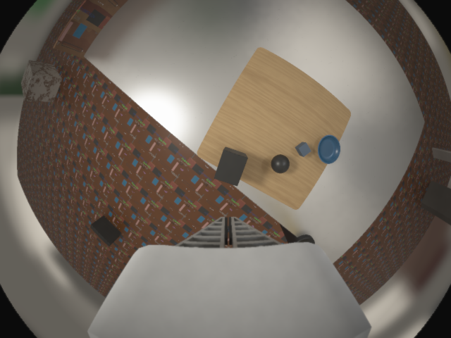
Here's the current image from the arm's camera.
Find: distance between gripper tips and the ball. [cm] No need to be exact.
That's about 27 centimeters.

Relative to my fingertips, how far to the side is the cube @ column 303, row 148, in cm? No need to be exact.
20 centimeters right, approximately.

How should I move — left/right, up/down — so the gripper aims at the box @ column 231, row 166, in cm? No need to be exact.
1 centimeter right and 0 centimeters up in the gripper's own frame.

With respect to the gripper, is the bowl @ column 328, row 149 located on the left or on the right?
It's right for the bowl.

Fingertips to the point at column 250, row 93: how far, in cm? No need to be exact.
About 35 centimeters.

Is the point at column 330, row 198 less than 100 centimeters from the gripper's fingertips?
Yes.

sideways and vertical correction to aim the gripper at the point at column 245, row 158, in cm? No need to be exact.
You'd go 4 centimeters right and 2 centimeters up.

